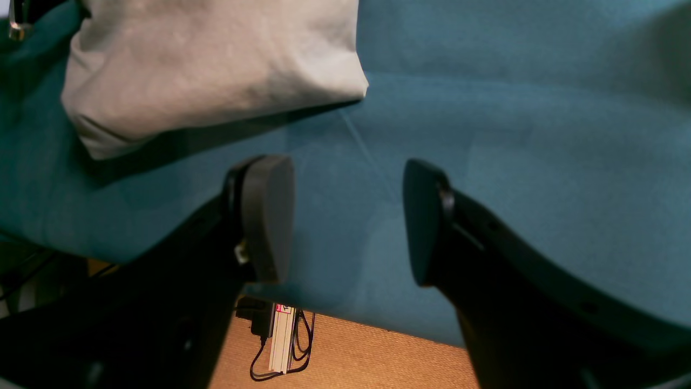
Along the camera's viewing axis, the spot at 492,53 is 0.186m out.
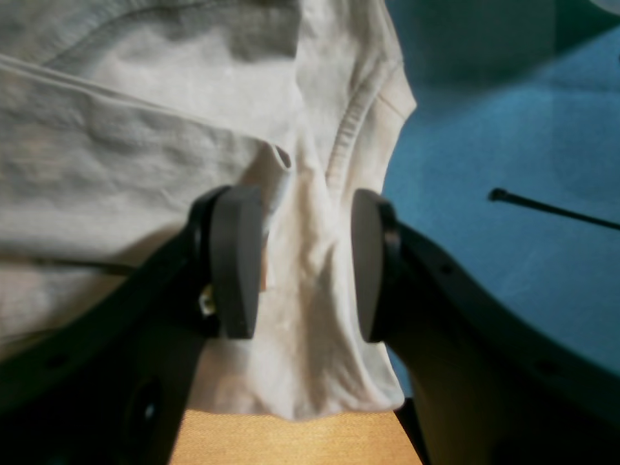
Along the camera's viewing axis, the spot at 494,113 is 0.176m out.
